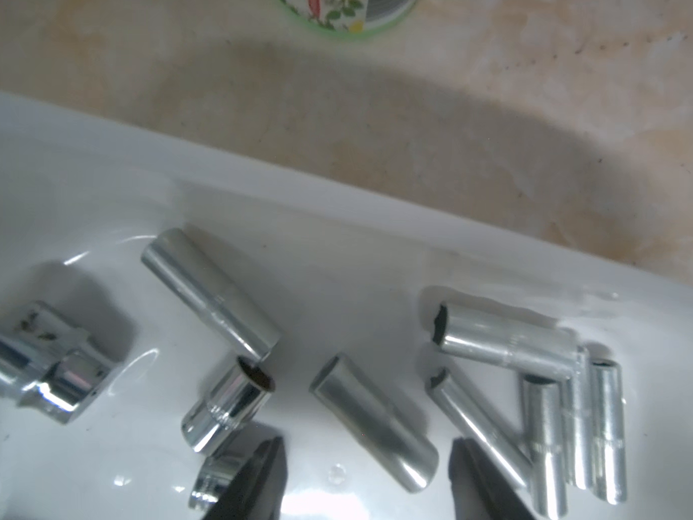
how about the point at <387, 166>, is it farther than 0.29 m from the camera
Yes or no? No.
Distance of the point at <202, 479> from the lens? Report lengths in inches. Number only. 4.5
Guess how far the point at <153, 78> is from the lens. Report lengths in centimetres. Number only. 12.4
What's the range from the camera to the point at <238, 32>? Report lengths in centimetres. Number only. 12.5
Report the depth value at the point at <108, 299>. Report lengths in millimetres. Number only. 120
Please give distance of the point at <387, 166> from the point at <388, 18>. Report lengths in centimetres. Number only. 4.8
